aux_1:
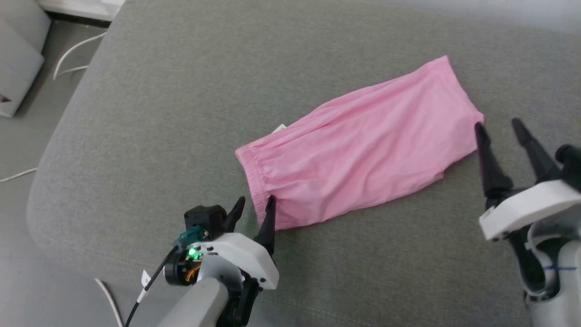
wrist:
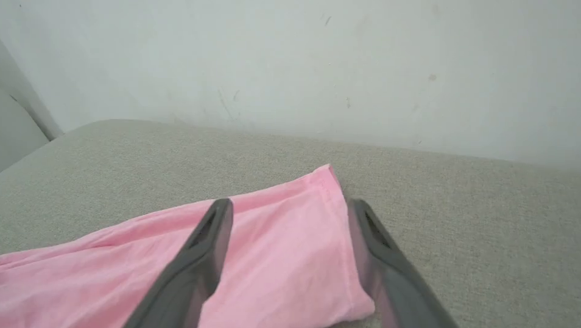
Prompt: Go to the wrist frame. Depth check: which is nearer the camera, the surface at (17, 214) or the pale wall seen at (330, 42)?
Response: the surface at (17, 214)

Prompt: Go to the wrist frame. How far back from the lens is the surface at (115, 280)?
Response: ~8.8in

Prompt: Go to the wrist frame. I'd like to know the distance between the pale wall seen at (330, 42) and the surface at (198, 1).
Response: ~9.2in

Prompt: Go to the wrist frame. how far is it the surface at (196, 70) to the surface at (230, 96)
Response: ~3.3in

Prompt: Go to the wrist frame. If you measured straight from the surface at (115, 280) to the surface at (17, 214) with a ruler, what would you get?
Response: ~9.2in

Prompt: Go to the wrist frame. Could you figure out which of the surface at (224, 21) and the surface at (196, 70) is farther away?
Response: the surface at (196, 70)

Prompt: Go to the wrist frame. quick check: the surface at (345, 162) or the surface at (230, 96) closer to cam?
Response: the surface at (345, 162)

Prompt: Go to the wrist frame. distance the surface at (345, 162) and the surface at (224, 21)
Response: ~12.8in

